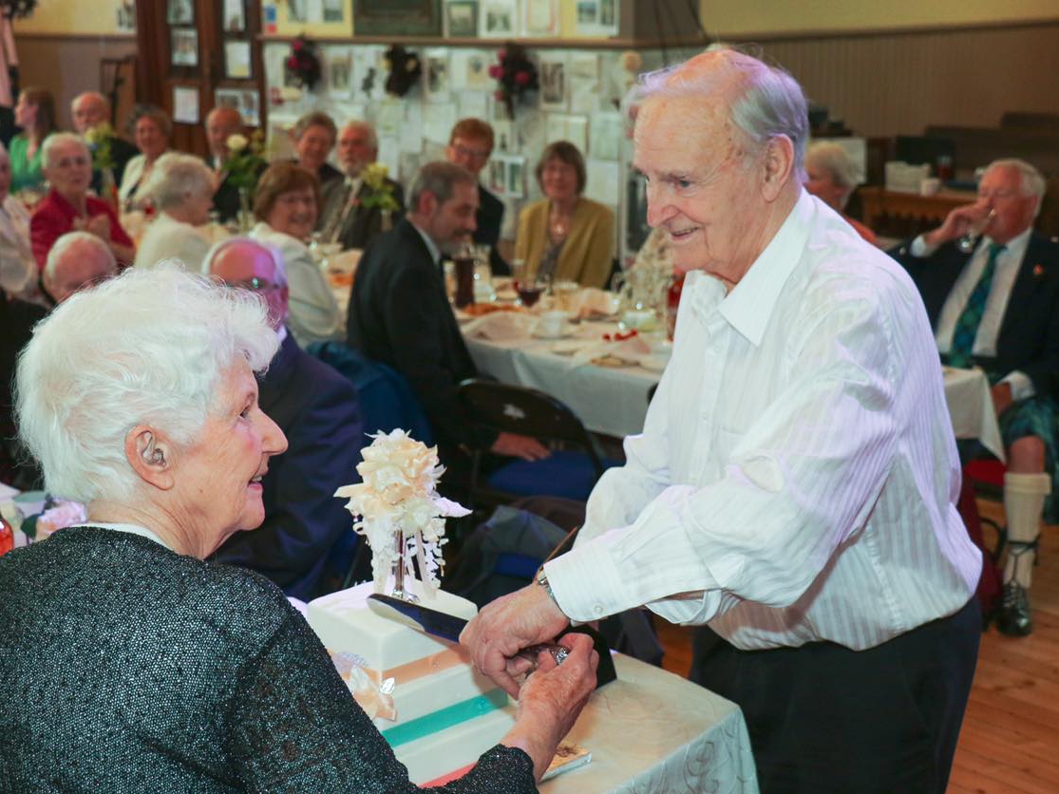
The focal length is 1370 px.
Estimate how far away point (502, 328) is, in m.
5.19
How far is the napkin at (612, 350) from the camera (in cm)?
474.6
